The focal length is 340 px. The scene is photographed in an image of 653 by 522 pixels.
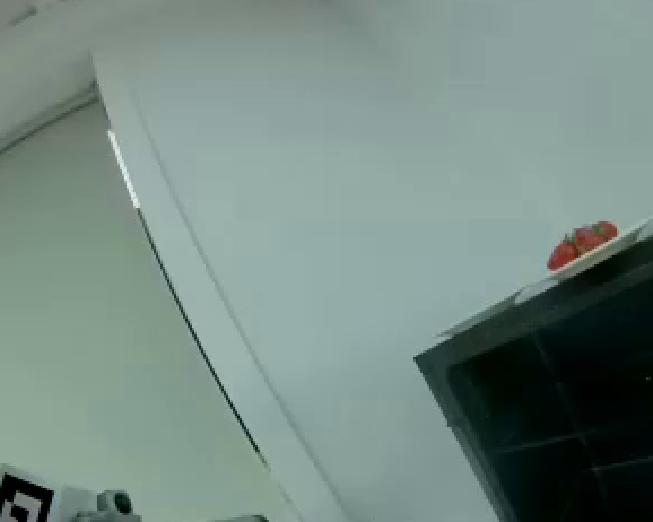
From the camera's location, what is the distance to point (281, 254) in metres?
0.960

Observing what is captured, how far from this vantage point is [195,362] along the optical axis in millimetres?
859

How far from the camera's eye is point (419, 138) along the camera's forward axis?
121.3 centimetres

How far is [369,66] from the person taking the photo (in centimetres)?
137.8

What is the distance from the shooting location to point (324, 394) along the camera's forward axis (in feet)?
2.623

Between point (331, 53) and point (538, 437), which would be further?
point (331, 53)

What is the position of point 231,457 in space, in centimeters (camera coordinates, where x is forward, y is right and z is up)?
(76.5, -25.8, -48.3)

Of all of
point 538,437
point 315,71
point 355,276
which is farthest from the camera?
point 315,71

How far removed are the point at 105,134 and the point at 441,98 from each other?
48.64 inches

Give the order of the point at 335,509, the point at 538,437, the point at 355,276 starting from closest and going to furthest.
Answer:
1. the point at 538,437
2. the point at 335,509
3. the point at 355,276

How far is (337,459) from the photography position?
2.385 feet

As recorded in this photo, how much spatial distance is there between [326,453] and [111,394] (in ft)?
1.975

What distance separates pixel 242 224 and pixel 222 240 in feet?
0.240

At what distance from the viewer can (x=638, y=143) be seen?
68.5 cm

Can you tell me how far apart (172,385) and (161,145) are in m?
0.751

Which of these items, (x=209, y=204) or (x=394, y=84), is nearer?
(x=209, y=204)

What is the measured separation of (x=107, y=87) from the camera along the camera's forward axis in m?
1.233

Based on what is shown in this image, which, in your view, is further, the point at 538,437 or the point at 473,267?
the point at 473,267

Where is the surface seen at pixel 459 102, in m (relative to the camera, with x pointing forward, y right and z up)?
(1.169, 0.450, 0.582)

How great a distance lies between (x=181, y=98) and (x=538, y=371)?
1.354m

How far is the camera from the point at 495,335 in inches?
14.28

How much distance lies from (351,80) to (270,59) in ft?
1.059

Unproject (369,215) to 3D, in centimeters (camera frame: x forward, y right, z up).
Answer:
(104.1, 12.6, 13.7)
